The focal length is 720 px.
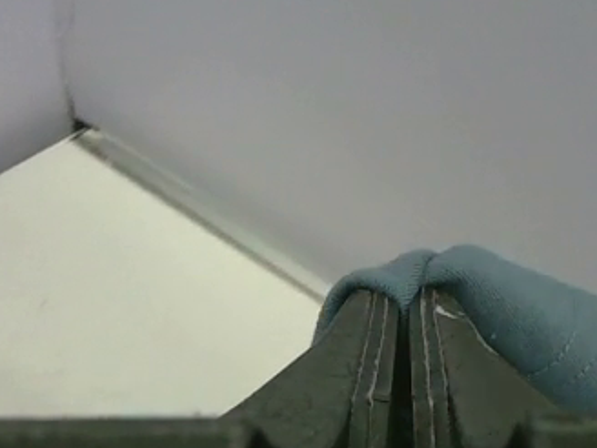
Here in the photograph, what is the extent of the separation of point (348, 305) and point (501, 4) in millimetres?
458

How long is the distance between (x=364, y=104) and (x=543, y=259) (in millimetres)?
220

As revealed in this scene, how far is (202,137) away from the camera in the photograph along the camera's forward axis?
870mm

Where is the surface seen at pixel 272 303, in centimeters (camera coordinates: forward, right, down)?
(84.0, -2.8, 9.0)

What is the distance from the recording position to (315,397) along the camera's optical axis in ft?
0.282

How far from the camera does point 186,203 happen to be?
0.943m

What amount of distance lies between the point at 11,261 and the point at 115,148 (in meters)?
0.221

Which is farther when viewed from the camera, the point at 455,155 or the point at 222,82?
the point at 222,82

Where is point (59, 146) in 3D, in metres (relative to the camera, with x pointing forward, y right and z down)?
(0.992, -0.310, -0.103)

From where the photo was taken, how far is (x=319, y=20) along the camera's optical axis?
25.56 inches

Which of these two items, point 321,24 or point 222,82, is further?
point 222,82

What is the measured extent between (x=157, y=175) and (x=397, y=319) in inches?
34.45

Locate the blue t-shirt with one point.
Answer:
(557, 330)

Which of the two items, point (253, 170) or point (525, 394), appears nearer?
point (525, 394)

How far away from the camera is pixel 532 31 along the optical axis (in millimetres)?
517

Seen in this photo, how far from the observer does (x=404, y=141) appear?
0.664 m

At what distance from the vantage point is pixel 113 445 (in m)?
0.034

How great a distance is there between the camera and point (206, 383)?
76.1cm
